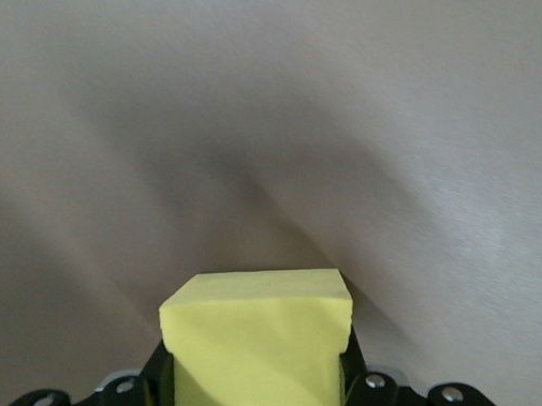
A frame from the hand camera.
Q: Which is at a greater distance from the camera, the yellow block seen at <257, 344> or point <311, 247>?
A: point <311, 247>
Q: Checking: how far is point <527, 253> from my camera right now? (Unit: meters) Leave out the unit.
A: 0.167
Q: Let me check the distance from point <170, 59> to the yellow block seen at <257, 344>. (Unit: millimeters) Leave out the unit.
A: 132
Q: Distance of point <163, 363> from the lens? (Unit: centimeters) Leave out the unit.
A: 13.0
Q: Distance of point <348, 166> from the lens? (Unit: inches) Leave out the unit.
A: 7.0
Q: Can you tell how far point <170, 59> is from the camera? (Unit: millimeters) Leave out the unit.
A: 190
